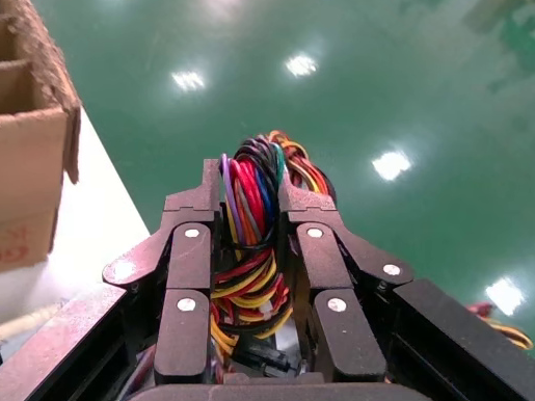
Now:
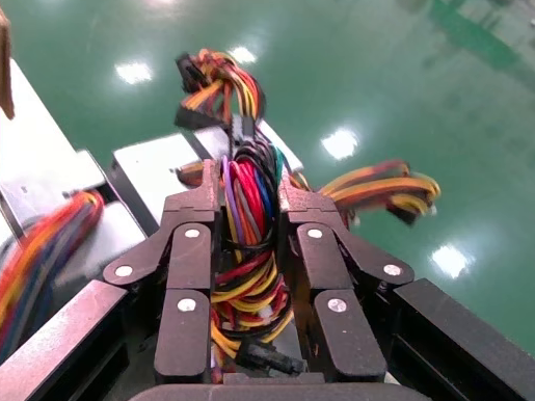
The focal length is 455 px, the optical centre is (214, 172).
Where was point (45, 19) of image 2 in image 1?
[107, 34]
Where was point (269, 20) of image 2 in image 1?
[329, 40]
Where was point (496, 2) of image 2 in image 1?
out of view
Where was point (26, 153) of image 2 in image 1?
[85, 202]
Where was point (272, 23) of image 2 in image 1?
[332, 44]
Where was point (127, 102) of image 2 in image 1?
[181, 122]
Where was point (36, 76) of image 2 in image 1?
[94, 95]
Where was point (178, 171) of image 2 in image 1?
hidden
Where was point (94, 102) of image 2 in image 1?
[149, 120]
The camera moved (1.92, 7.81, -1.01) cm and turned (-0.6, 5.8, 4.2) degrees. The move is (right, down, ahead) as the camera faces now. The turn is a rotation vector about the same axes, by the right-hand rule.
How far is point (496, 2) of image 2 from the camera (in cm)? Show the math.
Match in image 1: out of view, so can't triangulate
Depth by eye: about 491.0 cm
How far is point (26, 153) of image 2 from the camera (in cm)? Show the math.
Match in image 1: (85, 202)
Lens distortion: small
With the camera's turn undone = (85, 202) rotated by (0.6, -5.8, -4.2) degrees = (36, 210)
Shift in y = 210 - 153 = 57 px
Pixels from centre = 210 - 172 = 38 px
Depth = (focal length * move down - pixels from centre * move ahead) / shift = (455 * 7.81 - 38 * (-1.01)) / 57 = (3553.55 - (-38.38)) / 57 = 3591.93 / 57 = 63.0 cm
